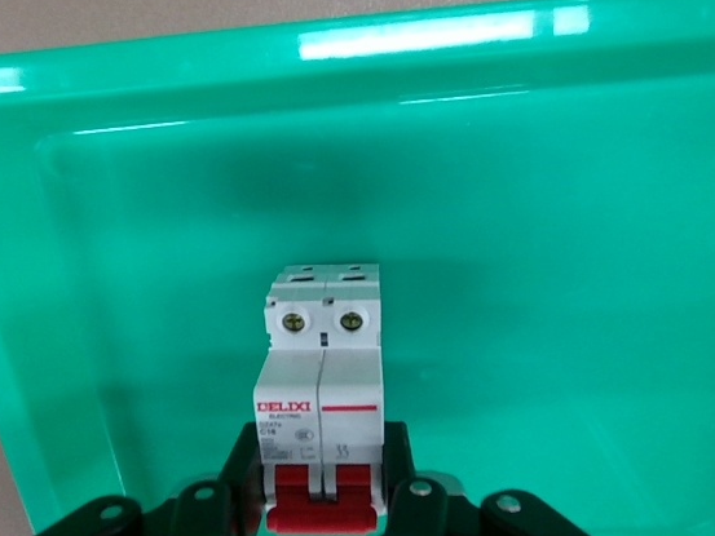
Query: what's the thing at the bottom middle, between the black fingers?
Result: a circuit breaker
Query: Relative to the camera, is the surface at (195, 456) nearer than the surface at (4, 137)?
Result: No.
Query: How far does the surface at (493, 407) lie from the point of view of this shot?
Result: 20.6 cm.
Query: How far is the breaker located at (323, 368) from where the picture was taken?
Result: 14.6 cm.
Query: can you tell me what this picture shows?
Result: a white delixi circuit breaker with a red switch sits between black gripper fingers, with a shiny green plastic bin or tray behind it.
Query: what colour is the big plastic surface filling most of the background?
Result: green
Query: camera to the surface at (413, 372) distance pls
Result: 20.3 cm.
